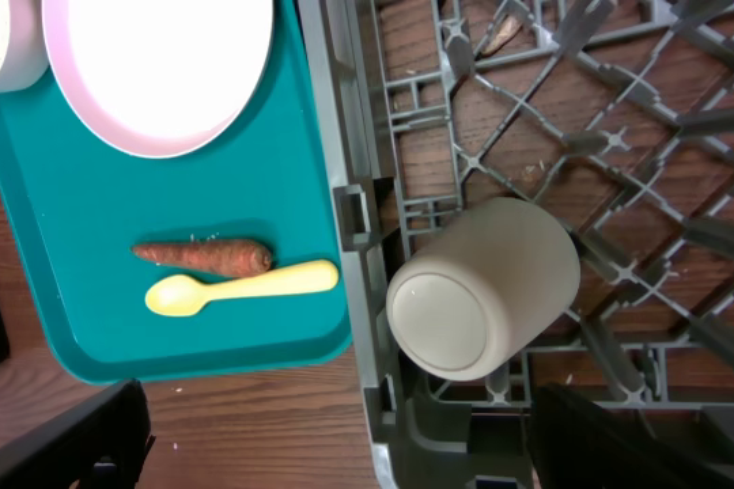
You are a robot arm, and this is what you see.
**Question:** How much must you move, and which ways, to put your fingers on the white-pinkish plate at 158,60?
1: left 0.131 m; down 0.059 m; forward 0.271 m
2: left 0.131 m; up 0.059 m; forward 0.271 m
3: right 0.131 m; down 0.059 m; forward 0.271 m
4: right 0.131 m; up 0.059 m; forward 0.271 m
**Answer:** 2

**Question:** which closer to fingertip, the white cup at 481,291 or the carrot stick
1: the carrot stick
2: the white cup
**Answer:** 2

